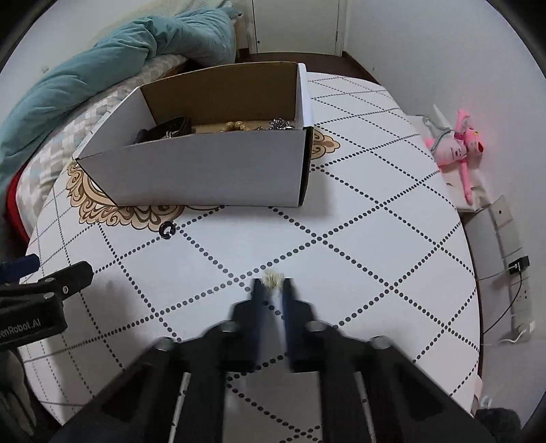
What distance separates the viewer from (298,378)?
10.2cm

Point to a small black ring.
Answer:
(167,229)

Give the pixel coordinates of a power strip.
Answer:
(512, 238)

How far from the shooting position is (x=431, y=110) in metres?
0.532

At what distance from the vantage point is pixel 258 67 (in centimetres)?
15.2

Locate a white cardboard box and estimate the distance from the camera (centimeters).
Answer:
(212, 170), 12.3 centimeters

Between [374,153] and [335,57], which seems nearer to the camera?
[374,153]

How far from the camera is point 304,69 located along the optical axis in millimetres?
136

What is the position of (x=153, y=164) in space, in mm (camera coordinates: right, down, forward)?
(-77, -44, 116)

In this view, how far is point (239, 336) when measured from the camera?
0.079 m

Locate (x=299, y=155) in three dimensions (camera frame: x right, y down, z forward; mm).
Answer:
(15, -41, 109)

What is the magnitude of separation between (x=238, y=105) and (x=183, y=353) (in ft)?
0.714

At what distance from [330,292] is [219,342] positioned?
3.12 inches

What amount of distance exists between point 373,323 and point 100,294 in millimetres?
210

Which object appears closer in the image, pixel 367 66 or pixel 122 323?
pixel 122 323

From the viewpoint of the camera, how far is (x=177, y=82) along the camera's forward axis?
0.160m

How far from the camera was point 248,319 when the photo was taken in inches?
3.52

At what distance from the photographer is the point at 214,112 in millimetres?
197

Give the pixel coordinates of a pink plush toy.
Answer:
[457, 146]

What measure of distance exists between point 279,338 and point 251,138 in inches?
4.48

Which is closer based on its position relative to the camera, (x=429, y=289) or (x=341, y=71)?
(x=429, y=289)
